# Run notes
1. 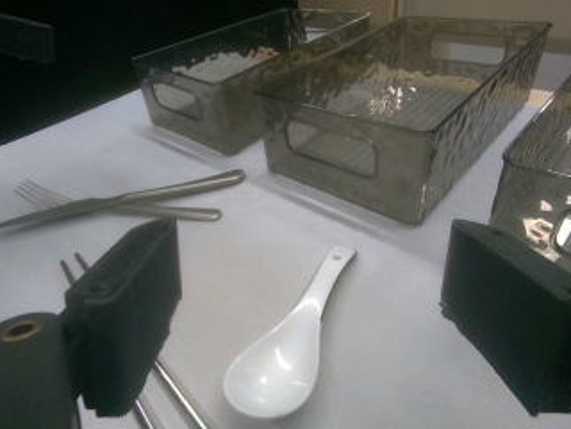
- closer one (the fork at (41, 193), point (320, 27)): the fork at (41, 193)
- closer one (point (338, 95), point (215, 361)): point (215, 361)
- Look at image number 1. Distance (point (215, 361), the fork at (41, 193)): 11 in
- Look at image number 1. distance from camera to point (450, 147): 11 in
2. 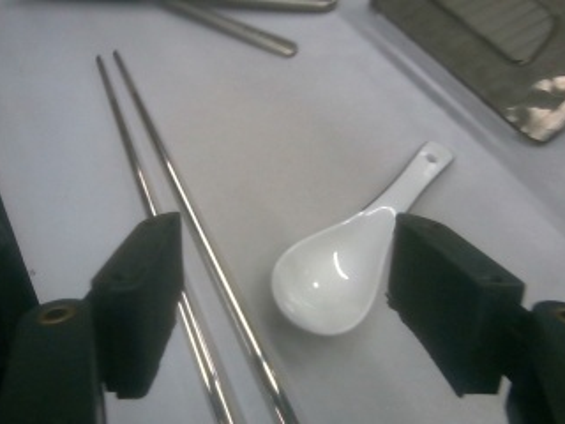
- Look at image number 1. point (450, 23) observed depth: 17 in
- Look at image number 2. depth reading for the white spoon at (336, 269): 7 in
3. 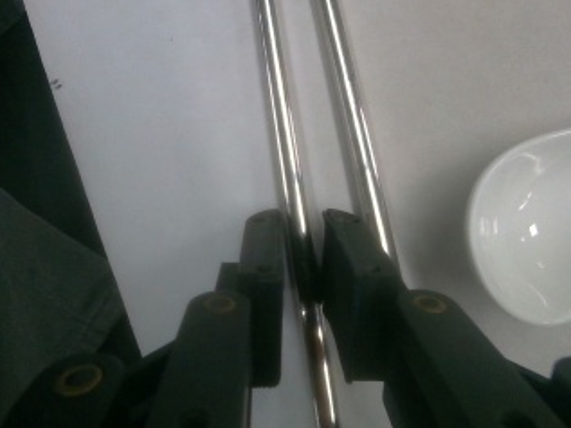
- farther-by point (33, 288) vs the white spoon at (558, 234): 2 in
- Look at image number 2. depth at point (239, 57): 10 in
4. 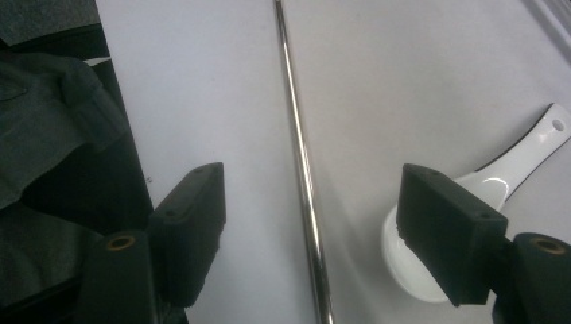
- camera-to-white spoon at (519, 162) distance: 6 in
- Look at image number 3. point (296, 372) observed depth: 4 in
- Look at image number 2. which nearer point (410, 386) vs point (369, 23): point (410, 386)
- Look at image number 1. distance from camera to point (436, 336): 8 in
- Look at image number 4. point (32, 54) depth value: 10 in
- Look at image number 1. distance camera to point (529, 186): 8 in
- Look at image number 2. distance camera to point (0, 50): 9 in
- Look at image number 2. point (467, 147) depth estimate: 9 in
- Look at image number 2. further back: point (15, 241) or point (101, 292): point (15, 241)
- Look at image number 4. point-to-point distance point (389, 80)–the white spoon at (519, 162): 3 in
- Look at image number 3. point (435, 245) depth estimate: 4 in
